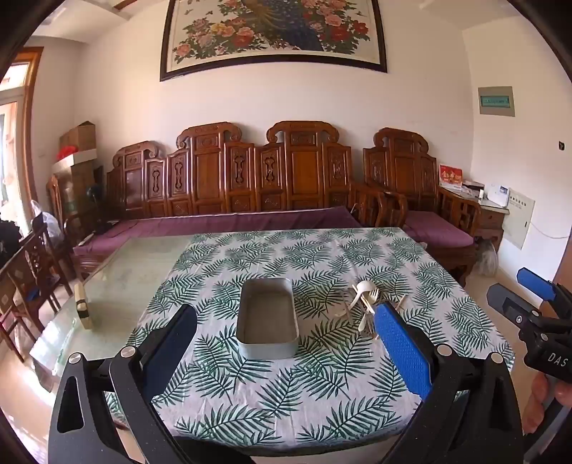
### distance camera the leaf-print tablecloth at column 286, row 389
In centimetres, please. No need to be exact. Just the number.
33

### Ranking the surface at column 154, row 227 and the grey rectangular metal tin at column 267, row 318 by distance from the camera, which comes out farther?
surface at column 154, row 227

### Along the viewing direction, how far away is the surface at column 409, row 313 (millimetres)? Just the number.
482

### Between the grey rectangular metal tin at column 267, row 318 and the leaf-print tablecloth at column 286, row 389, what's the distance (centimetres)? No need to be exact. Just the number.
19

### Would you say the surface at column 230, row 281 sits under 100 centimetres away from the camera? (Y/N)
Y

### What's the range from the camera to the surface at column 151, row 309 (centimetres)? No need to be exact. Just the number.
51

